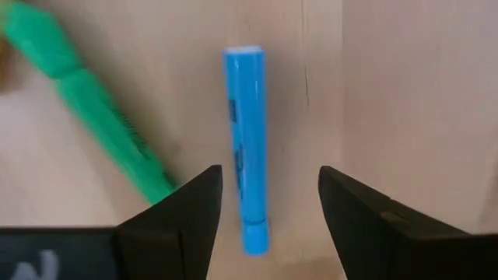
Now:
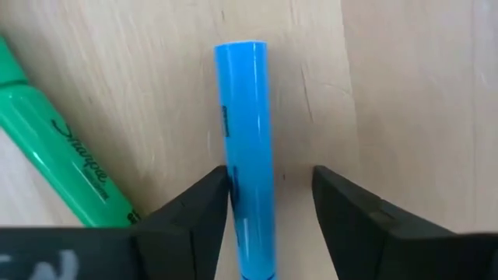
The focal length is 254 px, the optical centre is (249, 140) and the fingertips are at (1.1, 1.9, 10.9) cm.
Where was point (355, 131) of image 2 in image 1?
[342, 120]
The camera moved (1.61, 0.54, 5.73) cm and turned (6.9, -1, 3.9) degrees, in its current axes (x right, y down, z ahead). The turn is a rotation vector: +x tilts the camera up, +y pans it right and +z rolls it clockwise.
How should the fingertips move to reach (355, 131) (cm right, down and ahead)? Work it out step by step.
In image 1: (342, 120)
Lens distortion: small
Without the rotation = (342, 120) rotated by (-6.9, 1, -3.9) degrees = (346, 144)
Disparity in y = 144 - 131 = 13 px
Pixels from centre = 144 - 140 = 4 px
Depth = (focal length * move down - pixels from centre * move ahead) / disparity = (254 * 0.54 - 4 * 5.73) / 13 = (137.16 - 22.92) / 13 = 114.24 / 13 = 8.8 cm
Right of the camera = (x - centre x) * depth / focal length = (355 - 249) * 8.8 / 254 = 3.7 cm
Down from the camera = (y - centre y) * depth / focal length = (131 - 140) * 8.8 / 254 = -0.3 cm
Offset = (right, down, depth) - fingertips = (3.7, -0.3, 8.8) - (1.1, 1.9, 10.9) = (2.6, -2.2, -2.1) cm
Is that point where the fingertips would close? no
